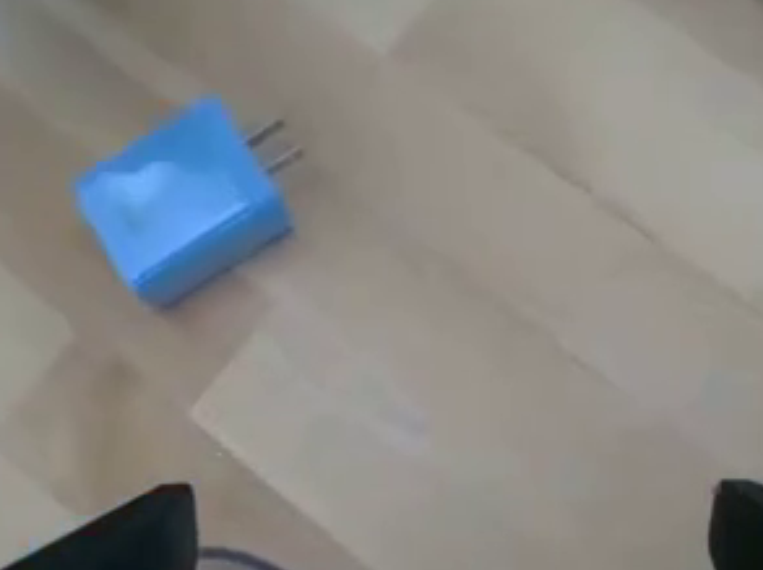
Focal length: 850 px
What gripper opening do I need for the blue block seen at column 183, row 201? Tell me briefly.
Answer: Close to 5.4 cm.
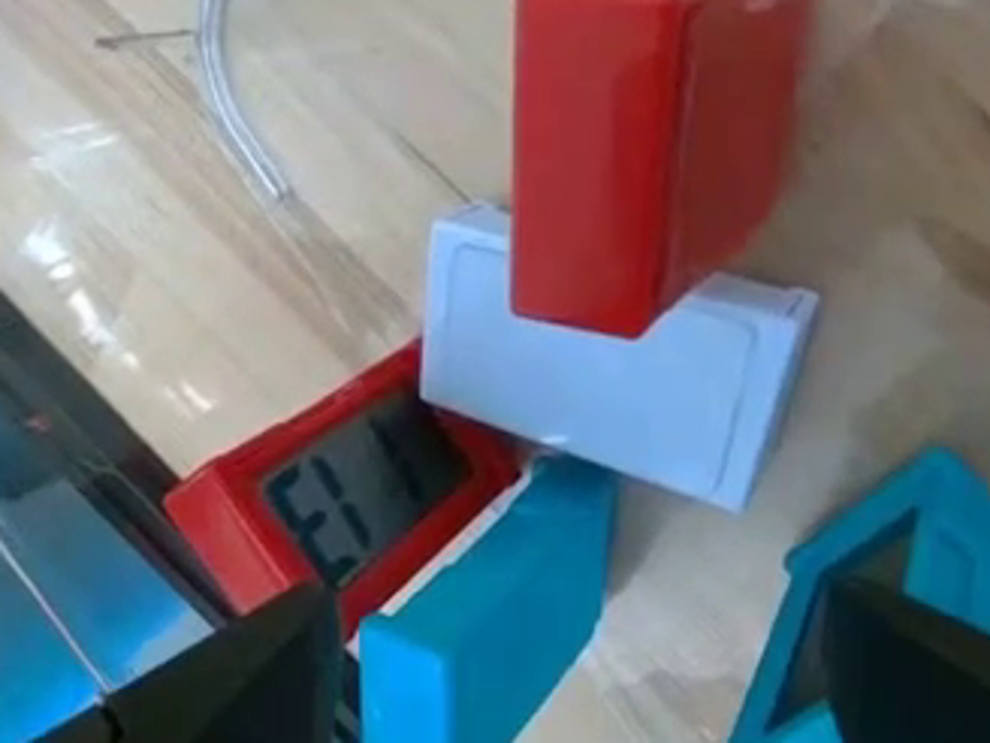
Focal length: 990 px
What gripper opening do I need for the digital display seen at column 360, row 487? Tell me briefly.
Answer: Close to 2.2 cm.
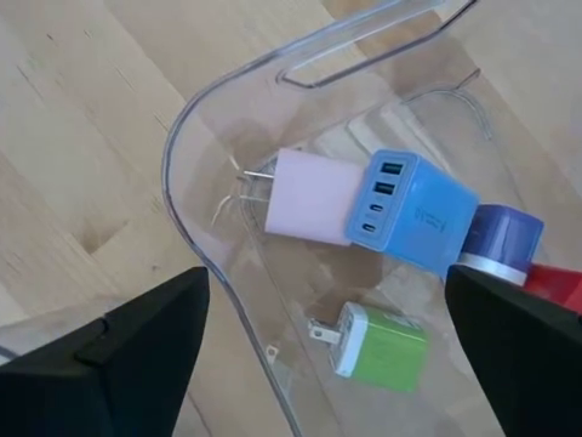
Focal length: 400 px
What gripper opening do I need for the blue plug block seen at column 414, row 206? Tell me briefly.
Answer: Close to 5.8 cm.
